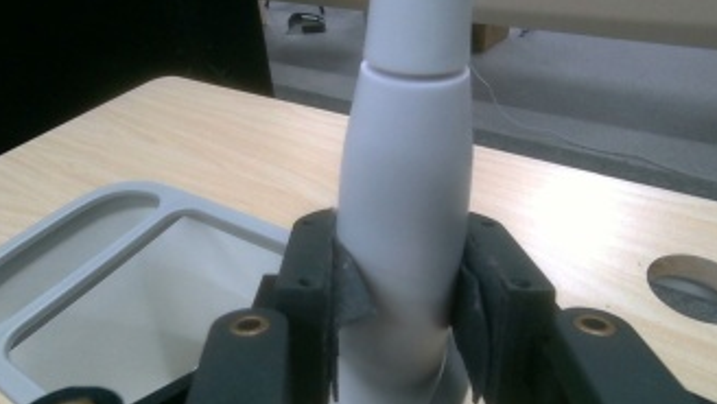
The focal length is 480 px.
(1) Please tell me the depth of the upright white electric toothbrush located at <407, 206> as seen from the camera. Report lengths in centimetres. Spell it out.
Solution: Eight centimetres.
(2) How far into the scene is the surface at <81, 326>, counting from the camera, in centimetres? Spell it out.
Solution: Fifteen centimetres.
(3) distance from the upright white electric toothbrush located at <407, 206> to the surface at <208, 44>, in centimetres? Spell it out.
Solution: One hundred nineteen centimetres.
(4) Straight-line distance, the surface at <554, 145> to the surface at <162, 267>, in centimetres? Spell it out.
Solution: One hundred thirty-three centimetres.
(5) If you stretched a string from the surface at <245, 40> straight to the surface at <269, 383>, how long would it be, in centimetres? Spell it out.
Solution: One hundred twenty-four centimetres.
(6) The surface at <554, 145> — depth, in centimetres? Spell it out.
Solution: One hundred thirty-four centimetres.
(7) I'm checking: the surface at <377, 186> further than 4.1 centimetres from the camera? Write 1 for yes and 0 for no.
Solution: 1
